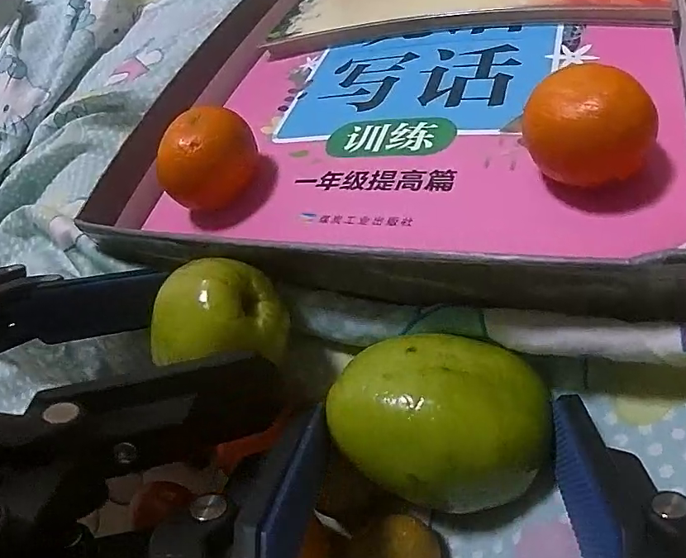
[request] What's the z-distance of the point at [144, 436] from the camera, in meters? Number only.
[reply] 0.084
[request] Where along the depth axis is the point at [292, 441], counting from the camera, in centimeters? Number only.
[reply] 10.1
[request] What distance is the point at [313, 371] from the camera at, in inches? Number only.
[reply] 5.8
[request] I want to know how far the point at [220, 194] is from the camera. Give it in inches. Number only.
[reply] 7.2
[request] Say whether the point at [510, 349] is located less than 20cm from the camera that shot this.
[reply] yes
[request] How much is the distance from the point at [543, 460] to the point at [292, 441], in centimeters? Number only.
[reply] 5.6
